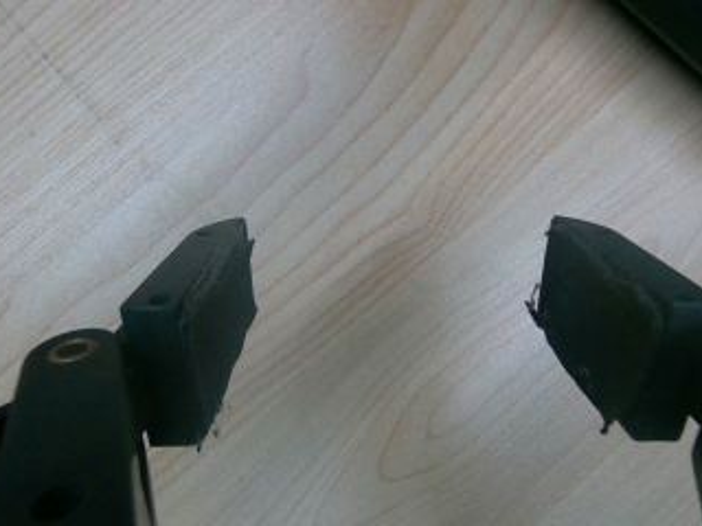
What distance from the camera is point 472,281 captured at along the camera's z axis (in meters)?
0.166

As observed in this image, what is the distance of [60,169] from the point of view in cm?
17.2

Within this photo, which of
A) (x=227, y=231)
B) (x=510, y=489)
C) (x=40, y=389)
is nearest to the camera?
(x=40, y=389)

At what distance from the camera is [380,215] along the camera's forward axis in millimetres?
168

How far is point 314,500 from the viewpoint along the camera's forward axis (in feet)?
0.533

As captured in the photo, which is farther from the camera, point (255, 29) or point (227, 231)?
point (255, 29)

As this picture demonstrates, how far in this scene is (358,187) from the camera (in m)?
0.168

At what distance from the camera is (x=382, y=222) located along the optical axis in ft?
0.549

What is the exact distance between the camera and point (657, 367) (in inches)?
2.82

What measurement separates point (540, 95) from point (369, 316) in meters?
0.100

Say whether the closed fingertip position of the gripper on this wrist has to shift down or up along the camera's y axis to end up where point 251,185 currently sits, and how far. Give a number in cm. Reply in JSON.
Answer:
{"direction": "up", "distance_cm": 2.3}

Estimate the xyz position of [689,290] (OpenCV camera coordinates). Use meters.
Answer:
(0.053, 0.004, 0.072)

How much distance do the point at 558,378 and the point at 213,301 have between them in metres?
0.128

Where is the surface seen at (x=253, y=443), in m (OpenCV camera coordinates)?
(-0.033, 0.062, 0.164)

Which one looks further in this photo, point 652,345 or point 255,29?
point 255,29

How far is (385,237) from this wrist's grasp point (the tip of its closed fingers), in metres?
0.060

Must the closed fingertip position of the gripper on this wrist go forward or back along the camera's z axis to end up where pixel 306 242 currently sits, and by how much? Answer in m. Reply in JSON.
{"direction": "forward", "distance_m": 0.060}

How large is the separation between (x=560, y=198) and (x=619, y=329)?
99 mm

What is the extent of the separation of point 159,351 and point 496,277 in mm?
122

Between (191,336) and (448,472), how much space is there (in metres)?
0.120

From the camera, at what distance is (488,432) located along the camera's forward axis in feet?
0.532

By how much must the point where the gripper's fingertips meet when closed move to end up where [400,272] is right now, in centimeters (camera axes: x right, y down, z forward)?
(0.9, 0.8, 5.9)

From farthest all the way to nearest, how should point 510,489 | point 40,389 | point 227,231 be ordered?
1. point 510,489
2. point 227,231
3. point 40,389

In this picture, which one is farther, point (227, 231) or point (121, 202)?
point (121, 202)

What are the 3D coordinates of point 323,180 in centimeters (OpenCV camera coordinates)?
(-1.0, -2.9, 16.9)

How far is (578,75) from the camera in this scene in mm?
169

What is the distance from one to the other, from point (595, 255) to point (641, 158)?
0.348 ft
